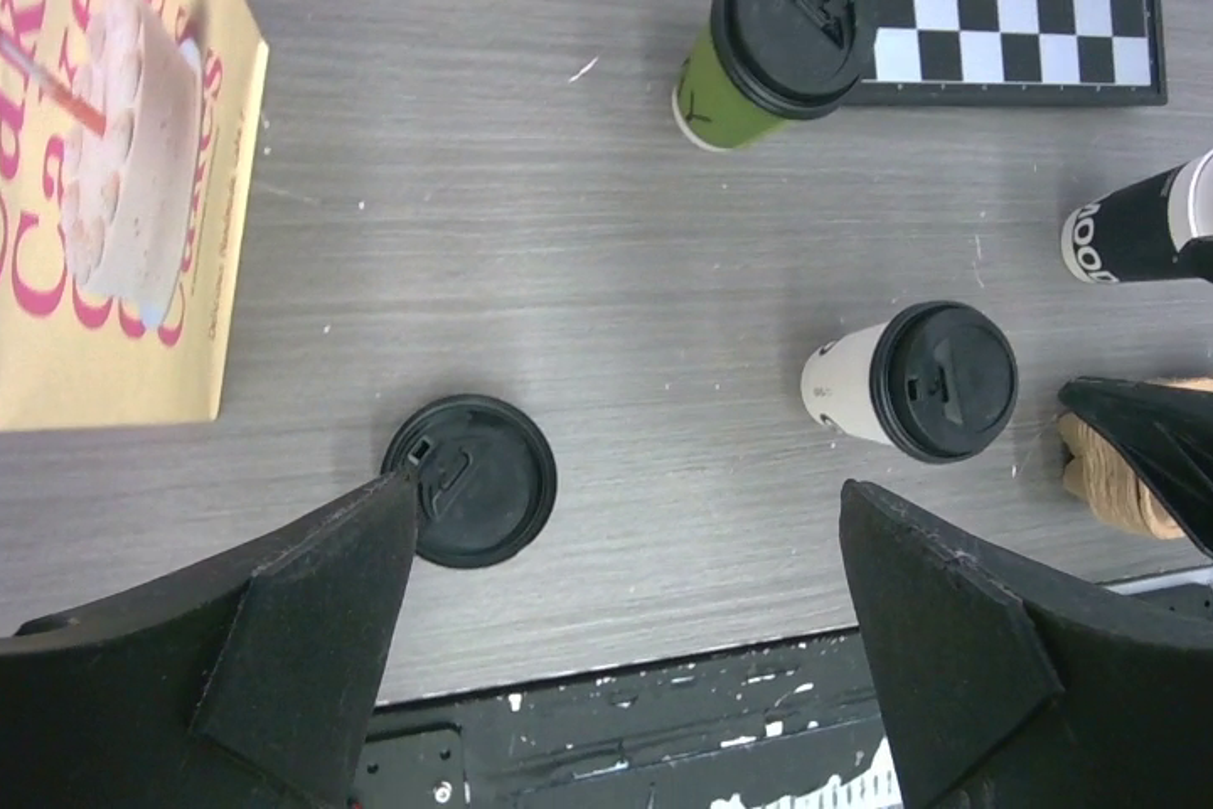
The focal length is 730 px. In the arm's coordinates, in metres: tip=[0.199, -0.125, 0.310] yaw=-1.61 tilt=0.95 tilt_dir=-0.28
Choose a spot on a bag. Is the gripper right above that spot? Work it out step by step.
Bag: pixel (85, 160)
Where the gripper would land: (480, 459)
Error right in the picture ≈ -0.143 m
Error up in the picture ≈ 0.101 m
Picture right, in the arm's axes = (cos(yaw), sin(yaw)) = (cos(-1.61), sin(-1.61)) = (-0.039, -0.999)
Picture up, in the arm's axes = (-sin(yaw), cos(yaw)) = (0.999, -0.039)
Move = error right × picture right + error up × picture up = -0.143 × (-0.039, -0.999) + 0.101 × (0.999, -0.039) = (0.106, 0.139) m
New position = tip + move = (0.199, -0.125) + (0.106, 0.139) = (0.305, 0.014) m
Length of the move = √(0.106² + 0.139²) = 0.175 m
Lined up (within 0.02 m)? 0.175 ≥ 0.02, so no
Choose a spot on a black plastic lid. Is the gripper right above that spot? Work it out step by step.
Black plastic lid: pixel (789, 42)
Where the gripper would land: (480, 459)
Error right in the picture ≈ 0.138 m
Error up in the picture ≈ 0.210 m
Picture right, in the arm's axes = (cos(yaw), sin(yaw)) = (cos(-1.61), sin(-1.61)) = (-0.039, -0.999)
Picture up, in the arm's axes = (-sin(yaw), cos(yaw)) = (0.999, -0.039)
Move = error right × picture right + error up × picture up = 0.138 × (-0.039, -0.999) + 0.210 × (0.999, -0.039) = (0.204, -0.146) m
New position = tip + move = (0.199, -0.125) + (0.204, -0.146) = (0.403, -0.271) m
Length of the move = √(0.204² + (-0.146)²) = 0.251 m
Lined up (within 0.02 m)? 0.251 ≥ 0.02, so no
